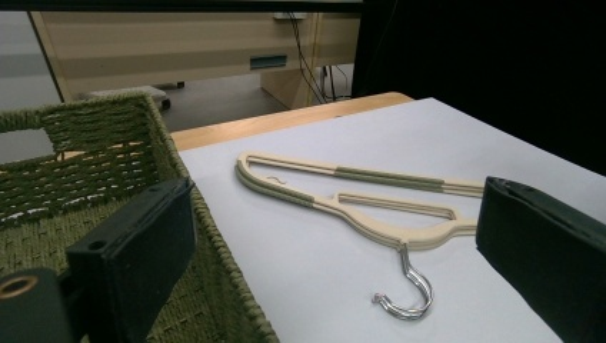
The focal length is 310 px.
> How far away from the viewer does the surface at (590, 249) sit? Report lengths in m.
0.061m
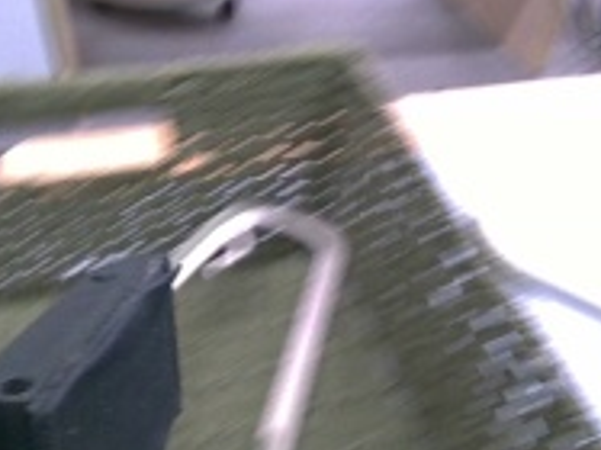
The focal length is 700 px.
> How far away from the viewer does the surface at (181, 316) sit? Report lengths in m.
0.354m
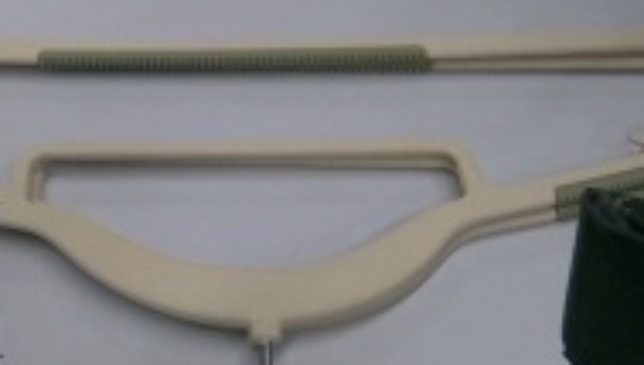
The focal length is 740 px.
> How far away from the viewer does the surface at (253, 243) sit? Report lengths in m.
0.236m
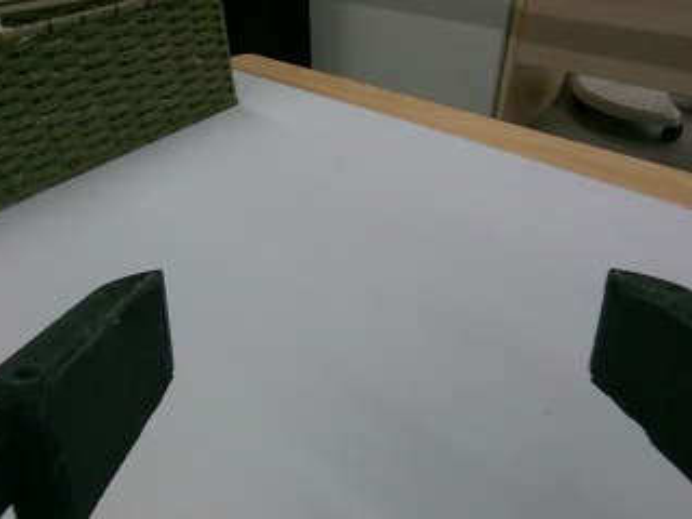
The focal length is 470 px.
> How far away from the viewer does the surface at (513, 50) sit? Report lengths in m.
1.371m
